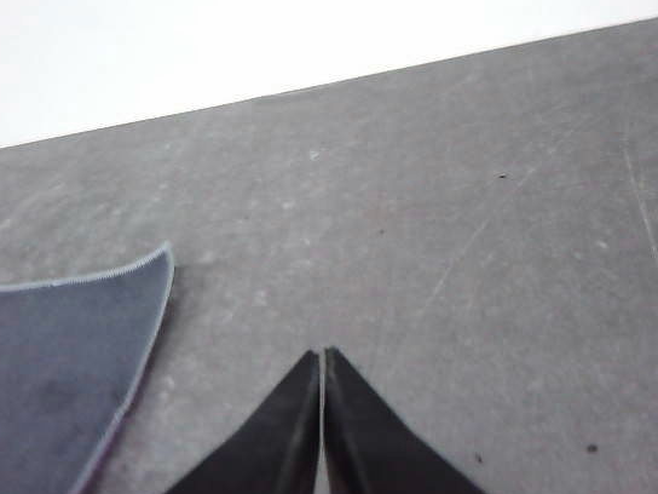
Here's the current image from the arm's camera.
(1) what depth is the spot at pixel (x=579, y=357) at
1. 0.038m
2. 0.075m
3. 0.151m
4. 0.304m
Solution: 4
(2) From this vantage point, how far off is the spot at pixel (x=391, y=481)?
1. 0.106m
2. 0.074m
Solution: 2
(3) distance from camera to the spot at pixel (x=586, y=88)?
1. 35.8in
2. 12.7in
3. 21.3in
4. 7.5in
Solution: 3
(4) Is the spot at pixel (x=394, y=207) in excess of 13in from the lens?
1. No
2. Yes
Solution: 2
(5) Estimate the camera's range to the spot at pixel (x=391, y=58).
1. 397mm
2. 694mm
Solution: 2
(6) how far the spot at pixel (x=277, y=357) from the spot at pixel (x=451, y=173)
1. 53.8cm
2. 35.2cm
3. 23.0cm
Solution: 3
